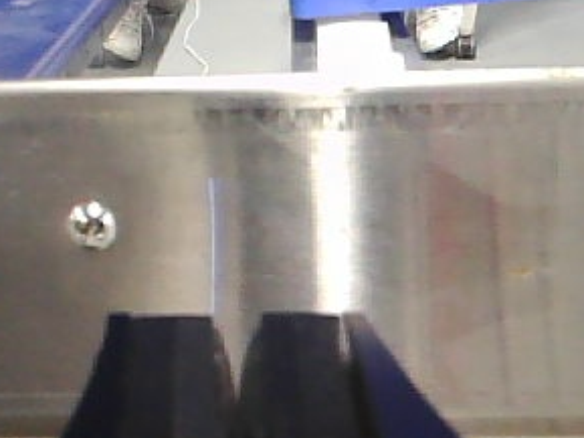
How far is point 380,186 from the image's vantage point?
194 mm

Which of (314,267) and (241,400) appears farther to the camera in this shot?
(314,267)

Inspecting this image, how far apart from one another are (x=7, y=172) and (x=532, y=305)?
10.5 cm

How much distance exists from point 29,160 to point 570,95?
0.338ft

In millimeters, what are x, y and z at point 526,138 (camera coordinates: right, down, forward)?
(44, -16, 193)

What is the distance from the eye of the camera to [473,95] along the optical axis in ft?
0.613

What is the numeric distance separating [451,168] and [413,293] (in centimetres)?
2.6

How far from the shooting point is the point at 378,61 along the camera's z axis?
300 millimetres

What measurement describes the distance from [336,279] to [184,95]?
4.7 centimetres

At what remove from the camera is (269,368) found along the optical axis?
0.104 metres

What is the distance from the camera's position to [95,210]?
190 millimetres

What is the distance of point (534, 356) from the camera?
0.671 feet

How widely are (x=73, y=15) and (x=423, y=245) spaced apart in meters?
0.178

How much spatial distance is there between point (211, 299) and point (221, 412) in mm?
117

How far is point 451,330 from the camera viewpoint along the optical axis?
0.662ft

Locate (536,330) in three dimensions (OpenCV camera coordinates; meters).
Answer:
(0.047, 0.021, 0.203)

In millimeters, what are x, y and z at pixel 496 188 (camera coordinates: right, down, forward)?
(39, -6, 195)

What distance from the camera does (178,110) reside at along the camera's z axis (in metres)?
0.189

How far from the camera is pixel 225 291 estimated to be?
0.687 ft

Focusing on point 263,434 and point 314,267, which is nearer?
point 263,434
